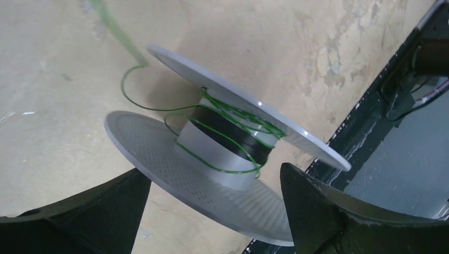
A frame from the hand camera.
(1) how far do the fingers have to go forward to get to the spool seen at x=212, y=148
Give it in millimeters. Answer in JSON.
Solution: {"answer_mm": 23}
